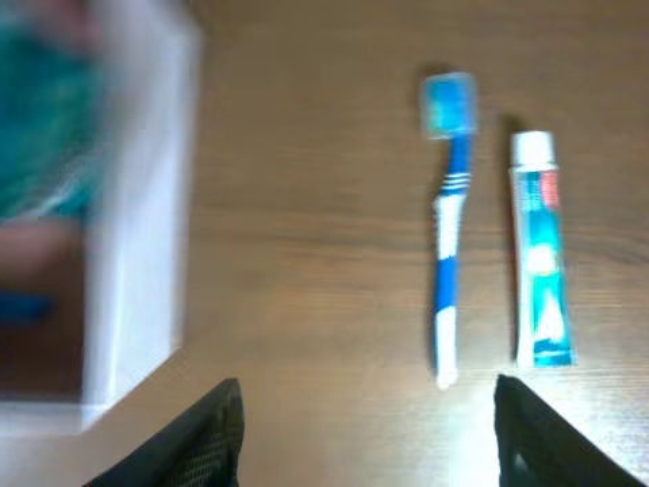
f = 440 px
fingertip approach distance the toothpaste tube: 6.4 in
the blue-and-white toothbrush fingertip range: 7.1 in
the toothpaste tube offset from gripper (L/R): 4.2 in to the right
